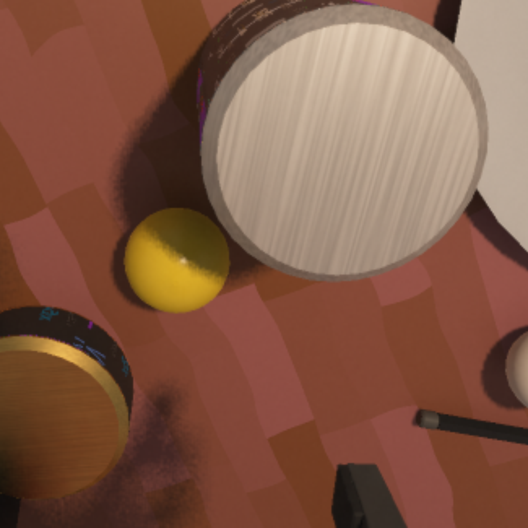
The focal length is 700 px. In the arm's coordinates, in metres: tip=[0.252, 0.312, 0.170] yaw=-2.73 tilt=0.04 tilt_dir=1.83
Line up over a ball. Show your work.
Ball: at (176, 260)
Going straight down, the gripper lands at: (172, 263)
Gap right in the picture ≈ 0.002 m
Gap up in the picture ≈ 0.001 m
Picture right, in the arm's axes = (cos(yaw), sin(yaw)) = (cos(-2.73), sin(-2.73)) = (-0.916, -0.400)
Picture up, in the arm's axes = (-sin(yaw), cos(yaw)) = (0.400, -0.916)
Move = gap right × picture right + gap up × picture up = 0.002 × (-0.916, -0.400) + 0.001 × (0.400, -0.916) = (-0.001, -0.002) m
Target = tip + move = (0.252, 0.312) + (-0.001, -0.002) = (0.251, 0.310) m
Length of the move = √((-0.001)² + (-0.002)²) = 0.002 m
Already lined up (within 0.02 m)? 0.002 < 0.02, so yes
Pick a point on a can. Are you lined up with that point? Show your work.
Can: at (337, 132)
Going straight down, the gripper lands at: (172, 263)
Gap right in the picture ≈ 0.040 m
Gap up in the picture ≈ 0.070 m
Picture right, in the arm's axes = (cos(yaw), sin(yaw)) = (cos(-2.73), sin(-2.73)) = (-0.916, -0.400)
Picture up, in the arm's axes = (-sin(yaw), cos(yaw)) = (0.400, -0.916)
Move = gap right × picture right + gap up × picture up = 0.040 × (-0.916, -0.400) + 0.070 × (0.400, -0.916) = (-0.009, -0.080) m
Target = tip + move = (0.252, 0.312) + (-0.009, -0.080) = (0.243, 0.232) m
Length of the move = √((-0.009)² + (-0.080)²) = 0.081 m
Lined up (within 0.02 m)? 0.081 ≥ 0.02, so no
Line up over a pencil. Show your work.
Pencil: at (496, 431)
Going straight down, the gripper lands at: (172, 263)
Gap right in the picture ≈ 0.157 m
Gap up in the picture ≈ -0.093 m
Picture right, in the arm's axes = (cos(yaw), sin(yaw)) = (cos(-2.73), sin(-2.73)) = (-0.916, -0.400)
Picture up, in the arm's axes = (-sin(yaw), cos(yaw)) = (0.400, -0.916)
Move = gap right × picture right + gap up × picture up = 0.157 × (-0.916, -0.400) + (-0.093) × (0.400, -0.916) = (-0.181, 0.022) m
Target = tip + move = (0.252, 0.312) + (-0.181, 0.022) = (0.071, 0.334) m
Length of the move = √((-0.181)² + 0.022²) = 0.182 m
Already lined up (within 0.02 m)? 0.182 ≥ 0.02, so no
